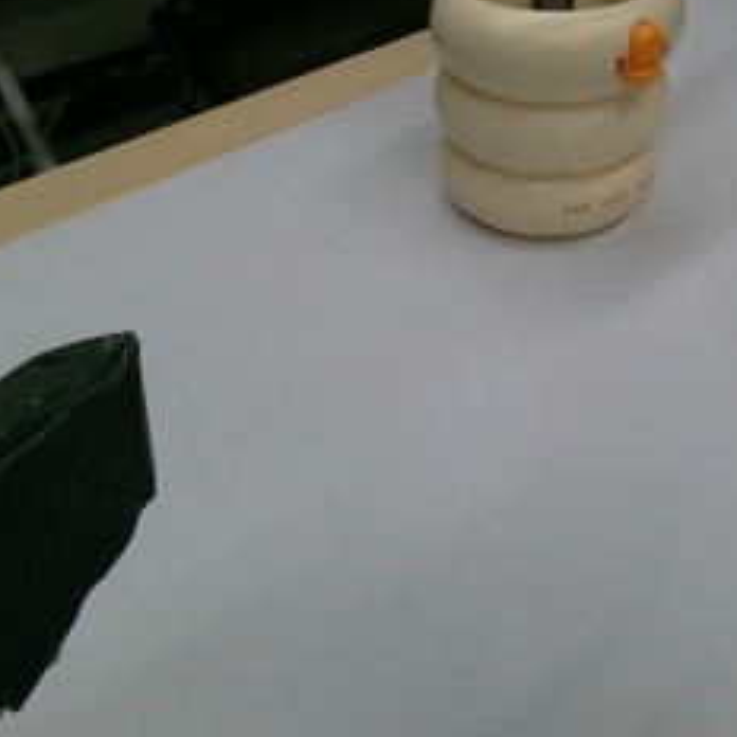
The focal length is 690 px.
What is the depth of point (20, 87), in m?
1.418
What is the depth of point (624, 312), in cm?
28.0
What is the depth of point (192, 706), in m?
0.182
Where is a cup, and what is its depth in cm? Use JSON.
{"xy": [554, 77], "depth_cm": 25.7}
